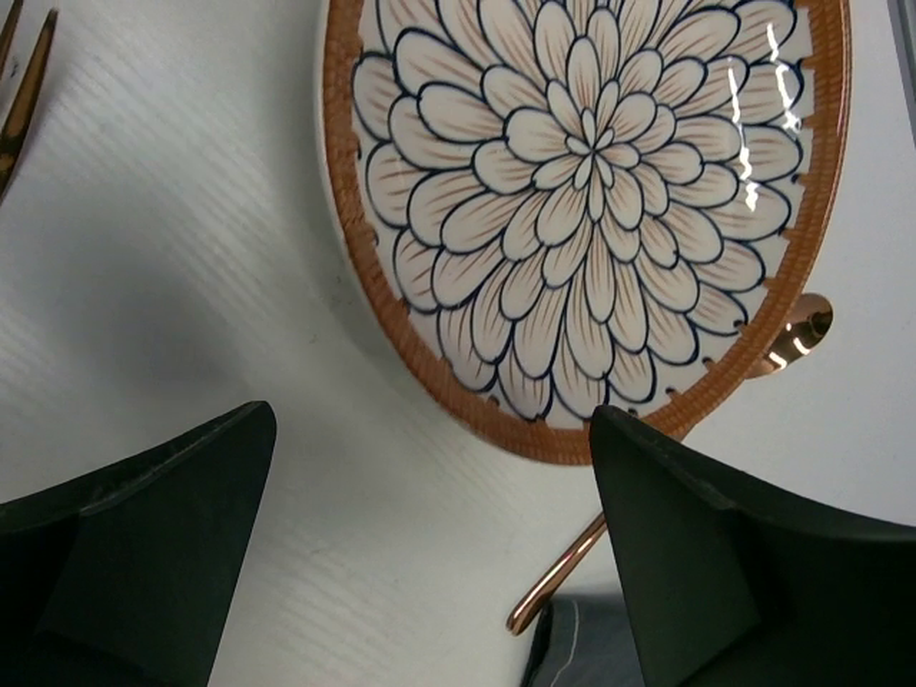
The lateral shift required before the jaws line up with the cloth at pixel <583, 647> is 65 mm right.
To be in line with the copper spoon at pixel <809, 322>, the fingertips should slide 170 mm right.
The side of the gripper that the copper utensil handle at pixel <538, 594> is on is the right.
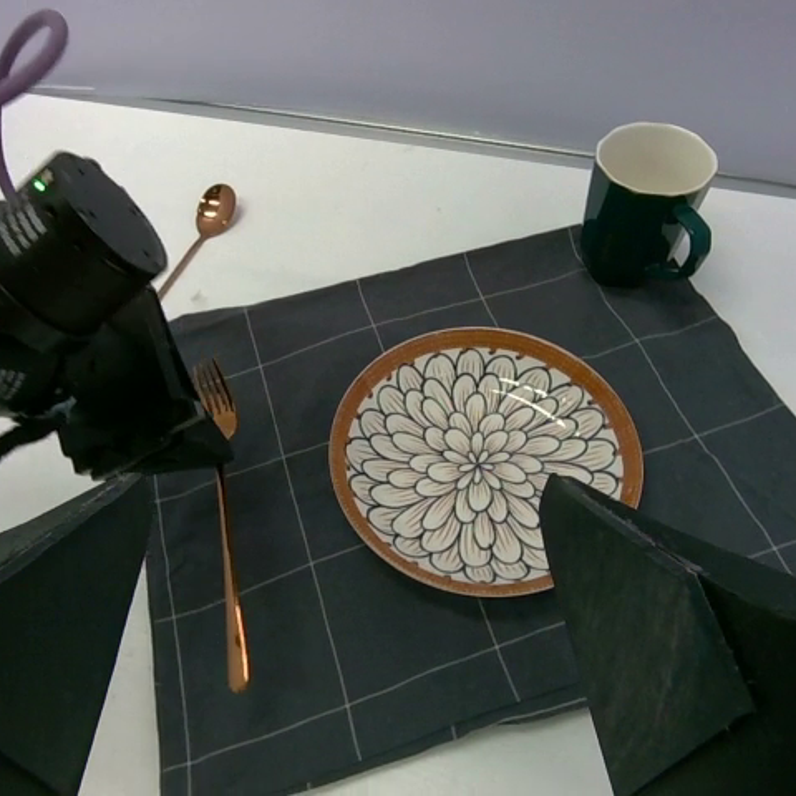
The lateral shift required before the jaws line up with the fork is 78 mm left.
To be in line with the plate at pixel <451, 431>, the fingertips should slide 79 mm right.
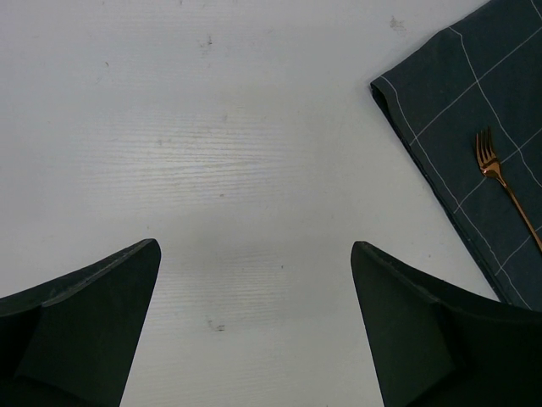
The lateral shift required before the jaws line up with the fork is 243 mm right.
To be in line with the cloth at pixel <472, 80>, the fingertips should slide 221 mm right.
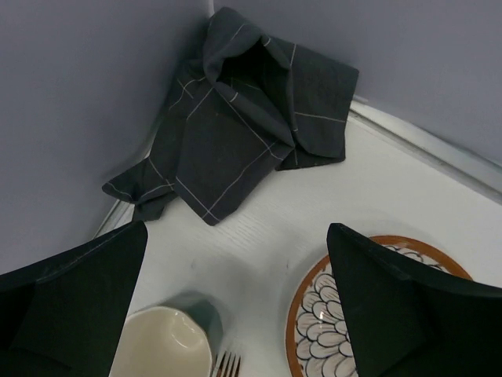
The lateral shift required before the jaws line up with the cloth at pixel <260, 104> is 17 mm right.
